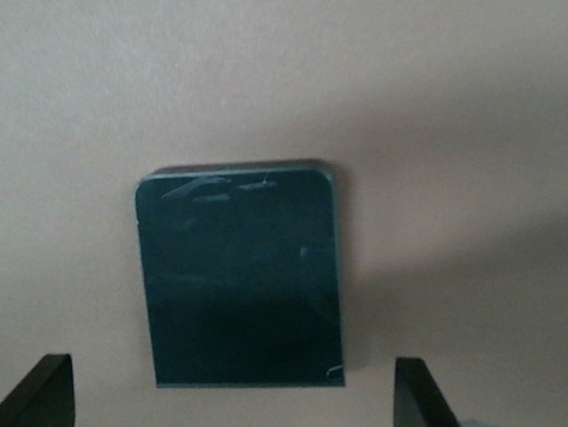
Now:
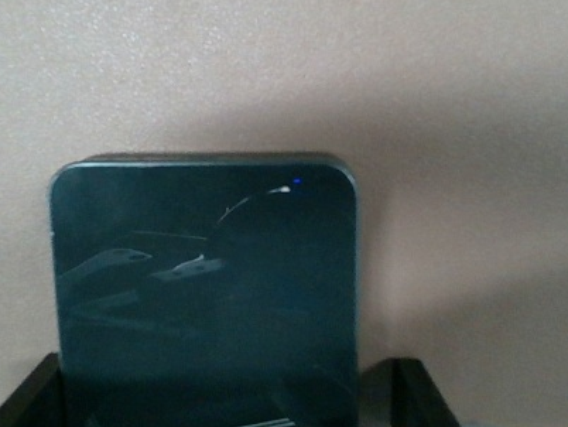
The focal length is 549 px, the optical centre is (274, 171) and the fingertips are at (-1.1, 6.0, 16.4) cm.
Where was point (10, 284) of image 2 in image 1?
[106, 258]
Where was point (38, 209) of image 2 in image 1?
[122, 206]
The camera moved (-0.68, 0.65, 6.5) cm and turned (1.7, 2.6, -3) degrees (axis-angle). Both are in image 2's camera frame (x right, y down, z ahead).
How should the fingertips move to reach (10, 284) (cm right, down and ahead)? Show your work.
Same point in image 1: (106, 258)
Lens distortion: small
Corrected for the turn = (106, 258) rotated by (-1.7, -2.6, 3) degrees = (73, 266)
Shift in x = 73 - 10 = 63 px
Pixels from centre = 73 - 274 = -201 px
Depth = (focal length * move right - pixels from centre * move ahead) / shift = (549 * (-0.68) - (-201) * 6.5) / 63 = (-373.32 - (-1306.5)) / 63 = 933.18 / 63 = 14.8 cm
Right of the camera = (x - centre x) * depth / focal length = (10 - 274) * 14.8 / 549 = -7.1 cm
Down from the camera = (y - centre y) * depth / focal length = (284 - 171) * 14.8 / 549 = 3.0 cm
Offset = (right, down, depth) - fingertips = (-7.1, 3.0, 14.8) - (-1.1, 6.0, 16.4) = (-6.0, -3.0, -1.6) cm
Between the fingers? no
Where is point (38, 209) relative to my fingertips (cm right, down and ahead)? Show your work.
Same point in image 1: (122, 206)
Lens distortion: small
Corrected for the turn = (122, 206) rotated by (-1.7, -2.6, 3) degrees = (92, 214)
Shift in x = 92 - 38 = 54 px
Pixels from centre = 92 - 274 = -182 px
Depth = (focal length * move right - pixels from centre * move ahead) / shift = (549 * (-0.68) - (-182) * 6.5) / 54 = (-373.32 - (-1183)) / 54 = 809.68 / 54 = 15.0 cm
Right of the camera = (x - centre x) * depth / focal length = (38 - 274) * 15.0 / 549 = -6.4 cm
Down from the camera = (y - centre y) * depth / focal length = (209 - 171) * 15.0 / 549 = 1.0 cm
Offset = (right, down, depth) - fingertips = (-6.4, 1.0, 15.0) - (-1.1, 6.0, 16.4) = (-5.3, -5.0, -1.4) cm
Between the fingers? no
